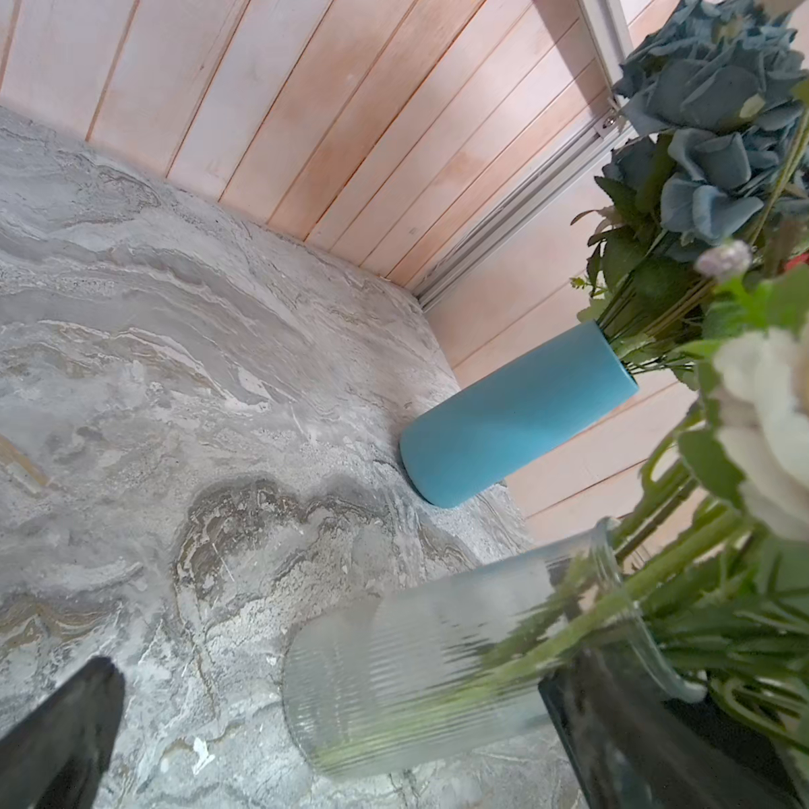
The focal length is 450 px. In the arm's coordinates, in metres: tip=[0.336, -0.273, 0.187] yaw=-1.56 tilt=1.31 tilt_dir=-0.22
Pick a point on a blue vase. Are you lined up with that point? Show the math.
Blue vase: pixel (545, 397)
Where the gripper would land if lowered straight down: (67, 787)
Gap right in the picture ≈ 0.251 m
Gap up in the picture ≈ 0.256 m
Picture right, in the arm's axes = (cos(yaw), sin(yaw)) = (cos(-1.56), sin(-1.56)) = (0.011, -1.000)
Picture up, in the arm's axes = (-sin(yaw), cos(yaw)) = (1.000, 0.011)
Move = gap right · picture right + gap up · picture up = 0.251 · (0.011, -1.000) + 0.256 · (1.000, 0.011) = (0.259, -0.248) m
Goal = tip + move = (0.336, -0.273) + (0.259, -0.248) = (0.595, -0.521) m
Length of the move = √(0.259² + (-0.248)²) = 0.359 m
Lined up (within 0.02 m)? 0.359 ≥ 0.02, so no
